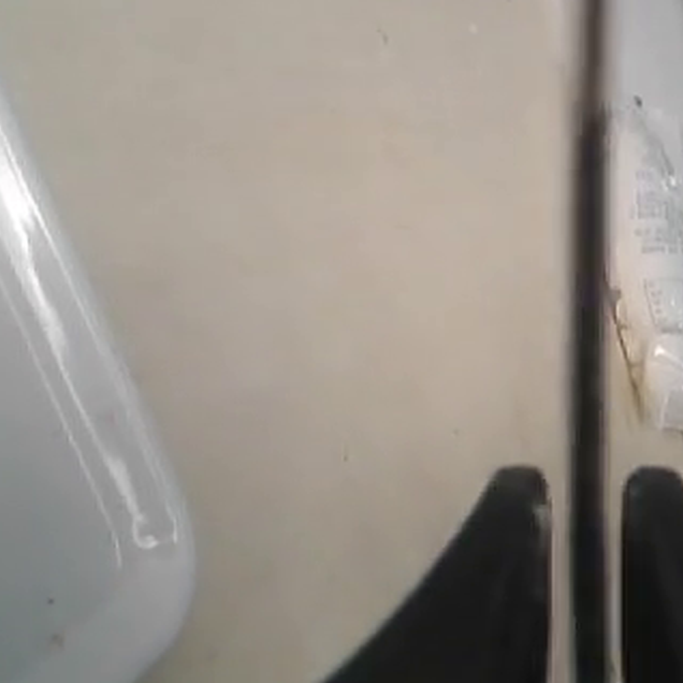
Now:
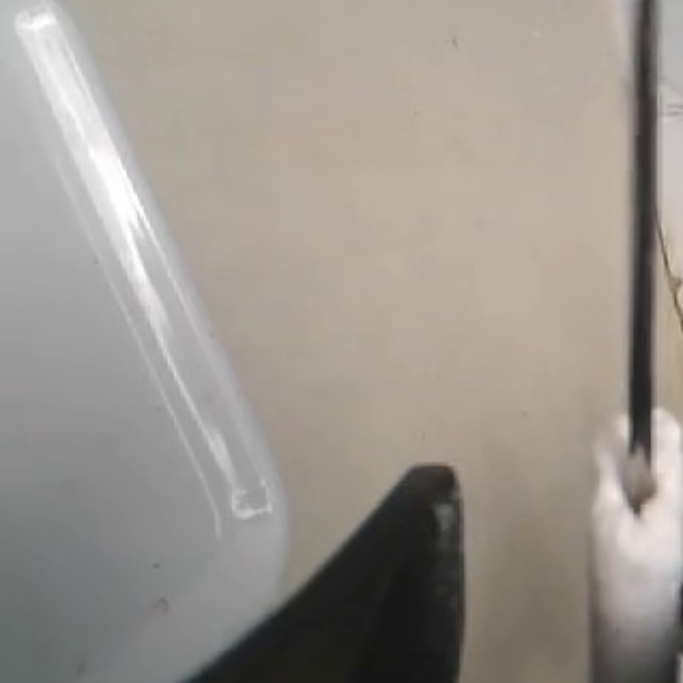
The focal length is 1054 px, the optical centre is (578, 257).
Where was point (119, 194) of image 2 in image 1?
[12, 197]
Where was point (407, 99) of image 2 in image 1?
[337, 99]
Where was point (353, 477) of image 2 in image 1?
[271, 499]
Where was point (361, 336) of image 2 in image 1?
[283, 348]
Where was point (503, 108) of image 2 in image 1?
[440, 110]
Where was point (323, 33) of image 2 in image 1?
[248, 28]
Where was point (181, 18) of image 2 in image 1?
[90, 8]
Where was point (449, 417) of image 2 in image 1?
[377, 433]
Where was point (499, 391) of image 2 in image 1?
[431, 405]
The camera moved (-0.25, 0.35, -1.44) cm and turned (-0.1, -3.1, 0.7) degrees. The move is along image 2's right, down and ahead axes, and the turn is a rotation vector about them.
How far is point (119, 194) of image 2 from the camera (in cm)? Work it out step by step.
Same point in image 1: (12, 197)
Lens distortion: too large to triangulate
Depth ≈ 28.8 cm
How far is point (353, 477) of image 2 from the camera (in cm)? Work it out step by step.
Same point in image 1: (271, 499)
Lens distortion: small
With the camera's turn undone = (271, 499) rotated by (0.1, 3.1, -0.7) degrees = (335, 497)
Parallax in y = 497 − 477 = 20 px
Pixels from centre = 497 − 257 = 240 px
Depth = (focal length × move down − pixels from centre × move ahead) ÷ parallax = (1054 × 0.35 − 240 × (-1.44)) ÷ 20 = (368.9 − (-345.6)) ÷ 20 = 714.5 ÷ 20 = 35.7 cm
